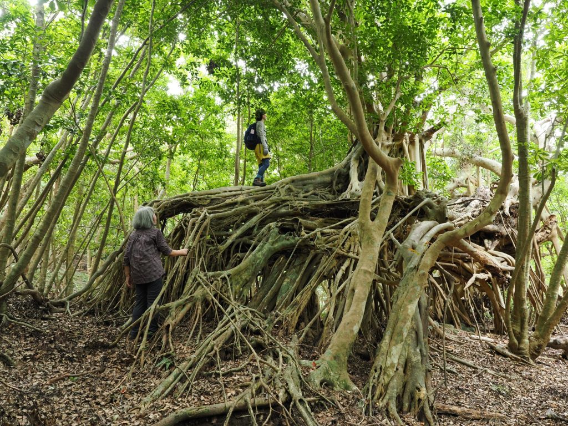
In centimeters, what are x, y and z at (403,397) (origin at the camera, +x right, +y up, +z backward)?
(93, -144, -293)

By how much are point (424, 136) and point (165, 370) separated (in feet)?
20.6

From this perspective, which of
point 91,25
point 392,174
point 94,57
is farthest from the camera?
point 94,57

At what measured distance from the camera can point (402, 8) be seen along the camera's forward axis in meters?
4.53

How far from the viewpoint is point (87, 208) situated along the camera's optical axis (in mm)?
11836

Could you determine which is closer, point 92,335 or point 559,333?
point 92,335

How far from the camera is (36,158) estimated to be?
20.8 ft

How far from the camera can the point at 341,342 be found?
9.91 feet

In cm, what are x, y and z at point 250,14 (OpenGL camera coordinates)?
(-48, 283, -534)

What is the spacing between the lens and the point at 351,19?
377 centimetres

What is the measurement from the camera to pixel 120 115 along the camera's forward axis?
27.6 ft

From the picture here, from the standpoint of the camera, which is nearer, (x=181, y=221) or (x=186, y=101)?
(x=181, y=221)

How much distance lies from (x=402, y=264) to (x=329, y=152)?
6.67 meters

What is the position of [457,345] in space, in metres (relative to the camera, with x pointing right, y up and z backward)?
(2.27, -1.74, -4.91)

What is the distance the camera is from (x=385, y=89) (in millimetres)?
4566

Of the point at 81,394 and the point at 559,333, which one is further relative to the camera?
the point at 559,333

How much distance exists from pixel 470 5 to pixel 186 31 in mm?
4172

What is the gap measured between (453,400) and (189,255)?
2.94 metres

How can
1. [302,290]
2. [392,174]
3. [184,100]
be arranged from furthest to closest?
1. [184,100]
2. [302,290]
3. [392,174]

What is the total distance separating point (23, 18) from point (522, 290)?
22.1ft

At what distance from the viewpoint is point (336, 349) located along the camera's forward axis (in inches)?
118

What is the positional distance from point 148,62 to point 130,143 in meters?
4.37

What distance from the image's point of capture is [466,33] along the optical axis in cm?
597
